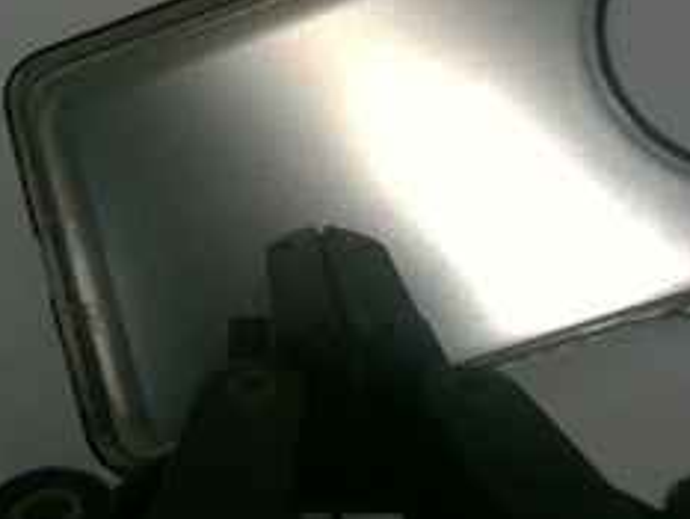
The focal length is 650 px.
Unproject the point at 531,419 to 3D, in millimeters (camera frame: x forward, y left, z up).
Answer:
(67, -18, -16)

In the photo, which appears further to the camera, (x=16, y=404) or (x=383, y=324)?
(x=16, y=404)

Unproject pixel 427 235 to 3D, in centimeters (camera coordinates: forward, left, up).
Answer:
(11.6, -1.4, 0.4)

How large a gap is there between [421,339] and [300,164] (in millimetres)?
52

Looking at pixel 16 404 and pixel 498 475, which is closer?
pixel 498 475

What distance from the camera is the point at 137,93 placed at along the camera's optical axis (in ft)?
0.398

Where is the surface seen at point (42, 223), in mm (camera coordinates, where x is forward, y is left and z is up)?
(118, 58, 7)

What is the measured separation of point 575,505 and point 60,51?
11.9 centimetres

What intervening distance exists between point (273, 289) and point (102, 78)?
6.7 centimetres

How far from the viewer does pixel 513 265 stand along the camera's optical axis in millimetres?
115

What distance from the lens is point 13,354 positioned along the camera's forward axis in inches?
4.50

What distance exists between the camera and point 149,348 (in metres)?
0.114

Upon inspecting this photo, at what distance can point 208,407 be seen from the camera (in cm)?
6.5

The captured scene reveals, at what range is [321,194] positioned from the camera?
11.8 centimetres

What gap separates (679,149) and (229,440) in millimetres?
96

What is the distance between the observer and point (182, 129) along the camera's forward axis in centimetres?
12.0

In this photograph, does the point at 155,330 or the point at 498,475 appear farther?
the point at 155,330

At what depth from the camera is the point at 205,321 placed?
115mm

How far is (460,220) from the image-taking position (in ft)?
0.383

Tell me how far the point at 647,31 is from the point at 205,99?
3.19 inches

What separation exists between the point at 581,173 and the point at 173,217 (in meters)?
0.073
